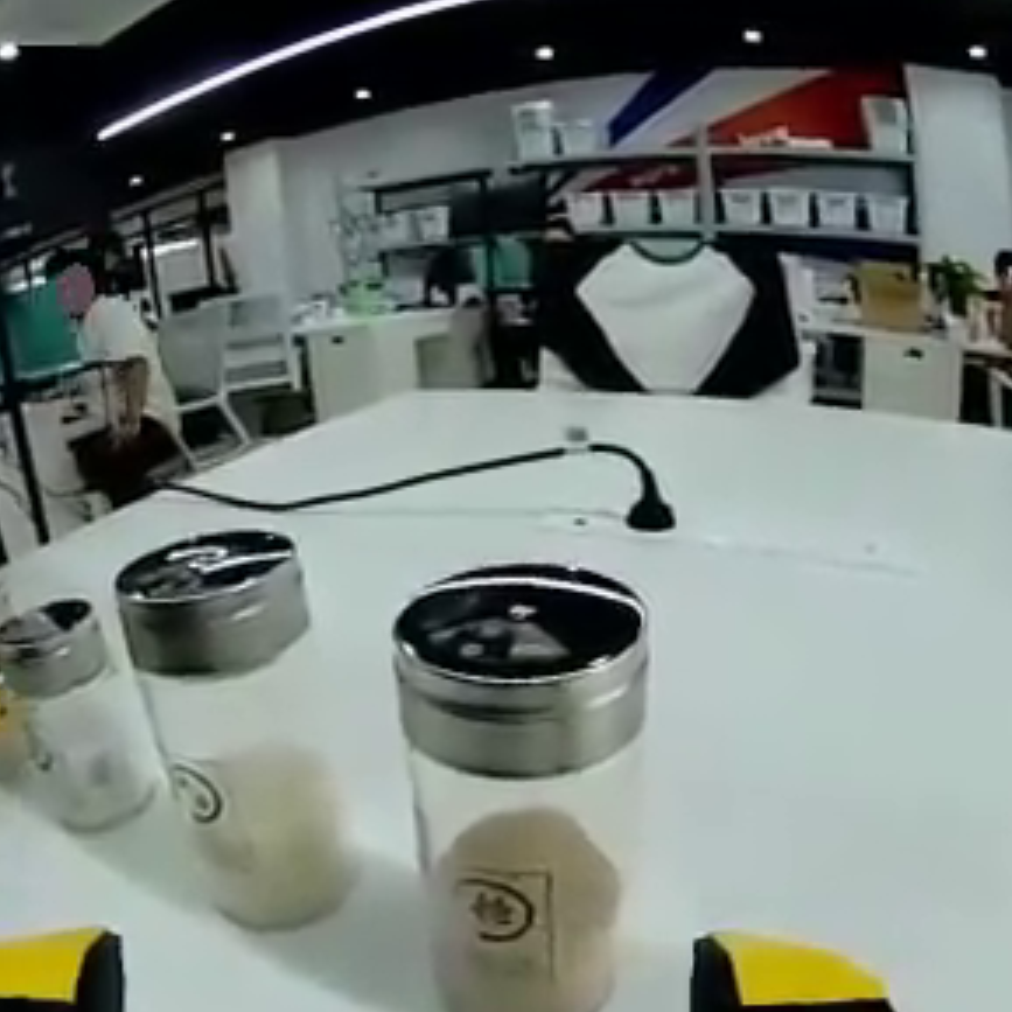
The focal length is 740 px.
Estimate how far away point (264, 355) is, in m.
3.415
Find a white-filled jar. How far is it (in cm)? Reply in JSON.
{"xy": [215, 611], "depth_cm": 18.3}
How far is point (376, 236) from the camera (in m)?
5.315
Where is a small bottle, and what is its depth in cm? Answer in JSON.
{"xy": [89, 779], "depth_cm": 27.0}
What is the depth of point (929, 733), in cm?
26.5
